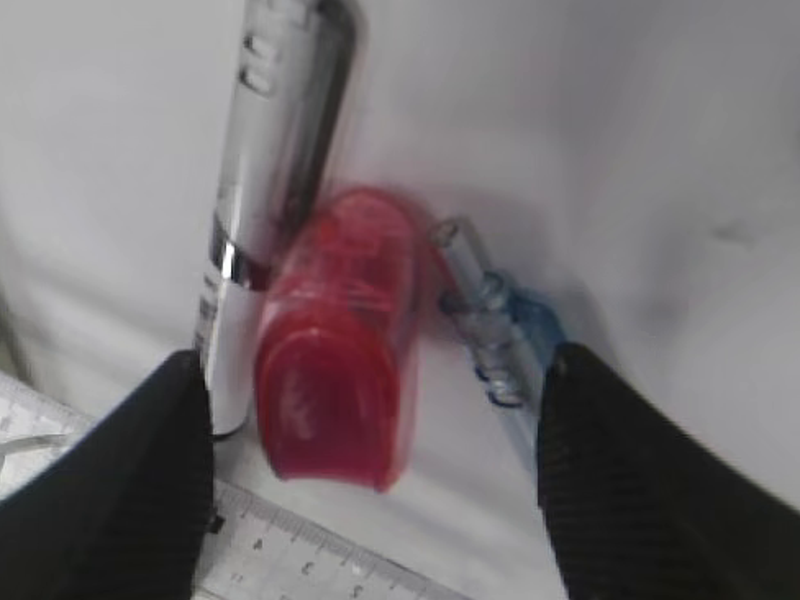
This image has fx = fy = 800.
Suppose the gripper picks items starting from the bottom of the frame and working up. Which of the red pencil sharpener at x=336, y=340 or the ruler at x=259, y=559 does it pick second?
the red pencil sharpener
Suppose the photo is turned upside down. Does the red pencil sharpener at x=336, y=340 end up nearer the bottom than the ruler at x=259, y=559?
yes
